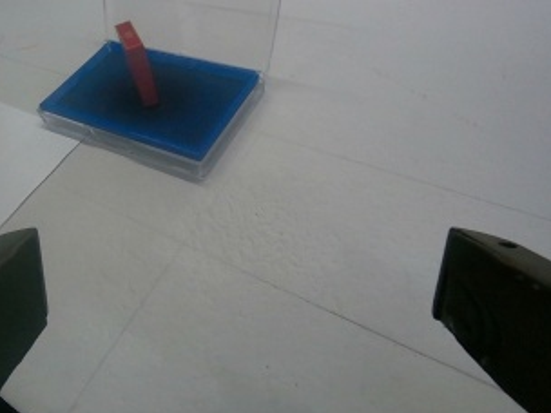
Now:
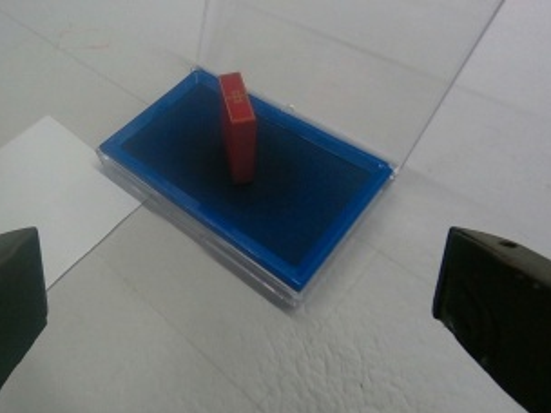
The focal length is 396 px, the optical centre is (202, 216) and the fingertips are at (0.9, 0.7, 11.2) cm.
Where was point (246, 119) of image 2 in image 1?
[136, 45]
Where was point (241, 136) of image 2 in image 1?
[137, 61]
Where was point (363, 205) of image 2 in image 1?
[242, 101]
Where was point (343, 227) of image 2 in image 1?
[226, 115]
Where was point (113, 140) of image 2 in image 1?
[50, 98]
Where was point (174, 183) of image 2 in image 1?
[102, 118]
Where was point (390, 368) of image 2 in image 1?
[275, 199]
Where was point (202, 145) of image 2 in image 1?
[119, 90]
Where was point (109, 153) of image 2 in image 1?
[49, 108]
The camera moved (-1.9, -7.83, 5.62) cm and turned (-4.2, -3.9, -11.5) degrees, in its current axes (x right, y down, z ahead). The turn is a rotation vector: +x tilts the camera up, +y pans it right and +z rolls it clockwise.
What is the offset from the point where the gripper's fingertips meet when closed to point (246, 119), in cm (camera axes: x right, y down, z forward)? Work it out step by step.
In image 1: (136, 45)
Lens distortion: small
Without the rotation = (136, 45) rotated by (4.2, 3.9, 11.5) degrees = (201, 3)
Shift in y = 3 − 119 = -116 px
Pixels from centre = 3 − 216 = -213 px
Depth = (focal length × move down − pixels from centre × move ahead) ÷ shift = (396 × (-7.83) − (-213) × 5.62) ÷ (-116) = (-3100.68 − (-1197.06)) ÷ (-116) = -1903.62 ÷ (-116) = 16.4 cm
Right of the camera = (x − centre x) × depth ÷ focal length = (246 − 202) × 16.4 ÷ 396 = 1.8 cm
Down from the camera = (y − centre y) × depth ÷ focal length = (119 − 216) × 16.4 ÷ 396 = -4.0 cm
Offset = (right, down, depth) − fingertips = (1.8, -4.0, 16.4) − (0.9, 0.7, 11.2) = (0.9, -4.7, 5.2) cm
Would the fingertips close on that exact spot? no
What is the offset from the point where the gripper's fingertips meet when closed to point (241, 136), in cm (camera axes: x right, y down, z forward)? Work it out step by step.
In image 1: (137, 61)
Lens distortion: small
Without the rotation = (137, 61) rotated by (4.2, 3.9, 11.5) degrees = (198, 20)
Shift in y = 20 − 136 = -116 px
Pixels from centre = 20 − 216 = -196 px
Depth = (focal length × move down − pixels from centre × move ahead) ÷ shift = (396 × (-7.83) − (-196) × 5.62) ÷ (-116) = (-3100.68 − (-1101.52)) ÷ (-116) = -1999.16 ÷ (-116) = 17.2 cm
Right of the camera = (x − centre x) × depth ÷ focal length = (241 − 202) × 17.2 ÷ 396 = 1.7 cm
Down from the camera = (y − centre y) × depth ÷ focal length = (136 − 216) × 17.2 ÷ 396 = -3.5 cm
Offset = (right, down, depth) − fingertips = (1.7, -3.5, 17.2) − (0.9, 0.7, 11.2) = (0.8, -4.2, 6.0) cm
Would the fingertips close on that exact spot? no
